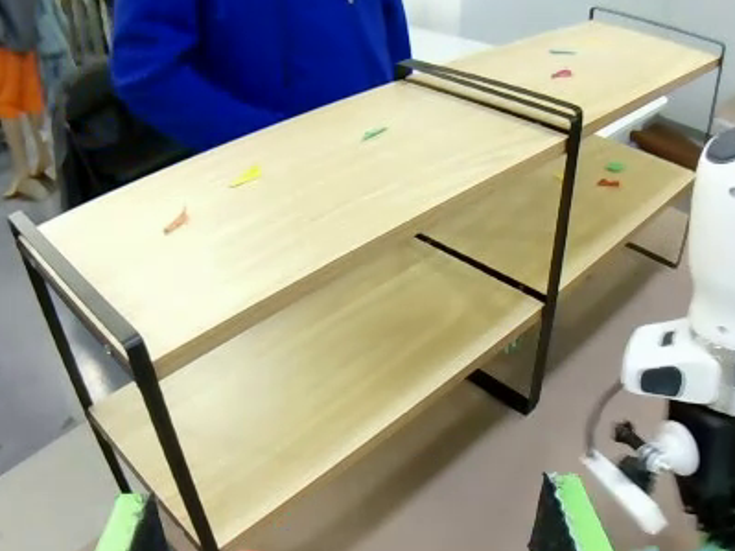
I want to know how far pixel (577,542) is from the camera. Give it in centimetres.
Around 11.1 cm
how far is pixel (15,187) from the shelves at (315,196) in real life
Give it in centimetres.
Around 322.3 cm
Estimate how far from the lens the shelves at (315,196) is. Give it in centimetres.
Around 46.4 cm
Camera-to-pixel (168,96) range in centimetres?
Around 79.9 cm
